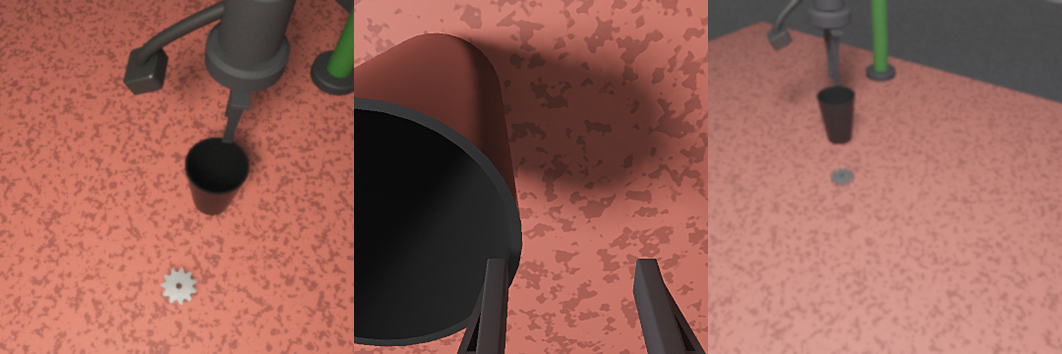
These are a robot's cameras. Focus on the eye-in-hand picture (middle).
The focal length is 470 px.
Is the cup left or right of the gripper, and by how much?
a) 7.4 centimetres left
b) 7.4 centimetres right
a

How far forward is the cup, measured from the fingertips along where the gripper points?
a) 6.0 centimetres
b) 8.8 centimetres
a

